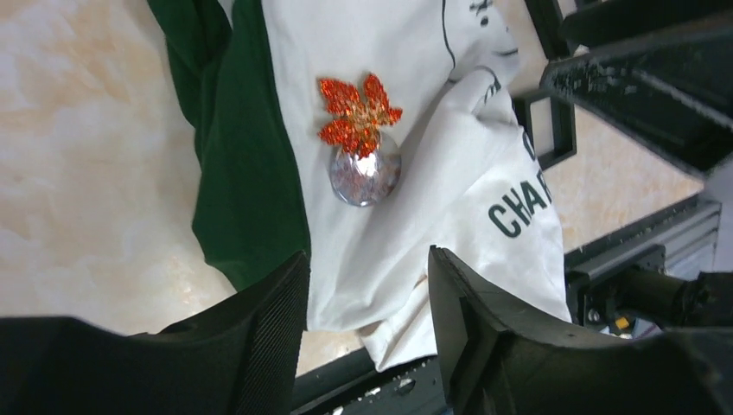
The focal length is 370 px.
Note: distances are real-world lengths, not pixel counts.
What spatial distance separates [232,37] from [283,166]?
62 mm

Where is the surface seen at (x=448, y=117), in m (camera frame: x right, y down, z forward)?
(0.041, -0.049, 0.202)

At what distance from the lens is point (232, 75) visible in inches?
6.63

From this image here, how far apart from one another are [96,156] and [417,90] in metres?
0.169

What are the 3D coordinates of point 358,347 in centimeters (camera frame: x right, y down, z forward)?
(-1.1, 10.7, 28.5)

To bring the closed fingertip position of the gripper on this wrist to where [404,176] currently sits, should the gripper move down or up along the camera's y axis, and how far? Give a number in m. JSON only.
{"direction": "up", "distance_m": 0.037}

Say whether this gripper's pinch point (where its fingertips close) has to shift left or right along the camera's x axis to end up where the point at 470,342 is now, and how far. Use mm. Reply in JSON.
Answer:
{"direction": "right", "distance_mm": 23}

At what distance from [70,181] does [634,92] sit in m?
0.258

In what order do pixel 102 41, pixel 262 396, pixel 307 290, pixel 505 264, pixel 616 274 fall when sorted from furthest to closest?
pixel 616 274, pixel 505 264, pixel 102 41, pixel 307 290, pixel 262 396

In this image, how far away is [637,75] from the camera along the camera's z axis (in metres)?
0.149

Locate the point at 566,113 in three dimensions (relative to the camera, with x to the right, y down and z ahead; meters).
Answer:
(0.181, -0.088, 0.346)

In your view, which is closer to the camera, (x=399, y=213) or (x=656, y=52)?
(x=656, y=52)

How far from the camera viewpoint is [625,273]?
0.468 meters

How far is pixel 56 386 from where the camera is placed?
3.3 cm

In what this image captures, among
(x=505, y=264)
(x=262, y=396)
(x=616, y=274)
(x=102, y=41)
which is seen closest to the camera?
(x=262, y=396)

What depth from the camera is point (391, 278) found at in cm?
22.8

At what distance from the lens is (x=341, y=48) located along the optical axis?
19.3 cm

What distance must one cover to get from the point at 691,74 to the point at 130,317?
0.928 ft

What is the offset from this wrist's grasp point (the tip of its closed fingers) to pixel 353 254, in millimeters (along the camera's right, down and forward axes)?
(-11, 8, 71)

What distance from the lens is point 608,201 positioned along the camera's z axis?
1.450ft

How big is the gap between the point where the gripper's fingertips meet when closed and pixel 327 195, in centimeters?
6.4

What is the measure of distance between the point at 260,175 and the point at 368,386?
0.661 ft

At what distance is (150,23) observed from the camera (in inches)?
7.25

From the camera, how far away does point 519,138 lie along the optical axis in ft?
0.910

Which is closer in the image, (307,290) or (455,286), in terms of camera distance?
(455,286)

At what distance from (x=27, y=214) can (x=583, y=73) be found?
25.9 centimetres
